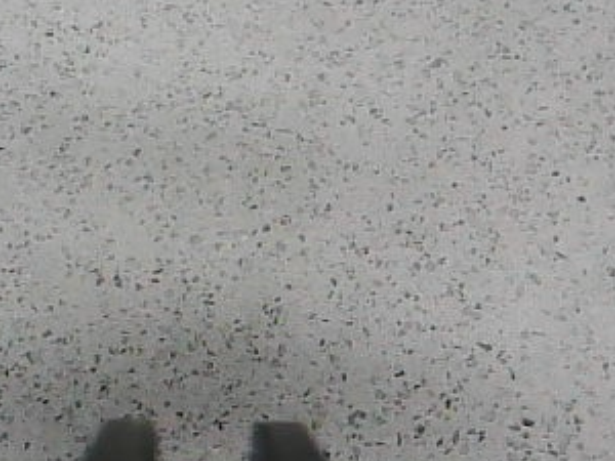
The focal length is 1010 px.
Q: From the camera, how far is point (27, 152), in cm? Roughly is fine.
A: 32
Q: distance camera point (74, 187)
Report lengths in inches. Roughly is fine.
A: 12
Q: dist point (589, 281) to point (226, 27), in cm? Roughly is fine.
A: 14
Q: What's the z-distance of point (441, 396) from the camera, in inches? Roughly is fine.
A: 12
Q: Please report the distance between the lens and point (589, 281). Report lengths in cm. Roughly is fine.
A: 31
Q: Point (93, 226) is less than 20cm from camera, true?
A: No.
